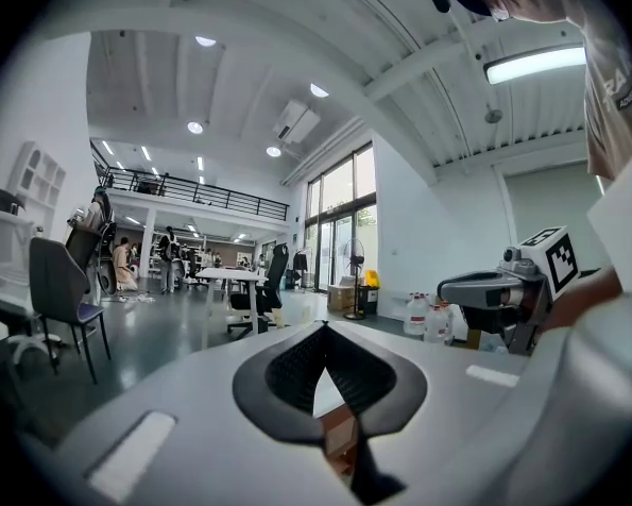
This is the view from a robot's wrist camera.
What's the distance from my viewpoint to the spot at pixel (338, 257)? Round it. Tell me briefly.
15 ft or so.
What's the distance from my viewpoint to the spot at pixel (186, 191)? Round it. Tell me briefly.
16 ft or so.
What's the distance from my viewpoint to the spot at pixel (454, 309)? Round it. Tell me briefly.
6 ft or so.
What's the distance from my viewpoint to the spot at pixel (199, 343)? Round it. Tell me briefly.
4 ft or so.
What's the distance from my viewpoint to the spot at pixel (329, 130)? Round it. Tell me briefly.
15 ft or so.
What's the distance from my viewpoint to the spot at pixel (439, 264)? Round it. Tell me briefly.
7 ft or so.
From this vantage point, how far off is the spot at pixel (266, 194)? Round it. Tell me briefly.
Close to 22 ft.
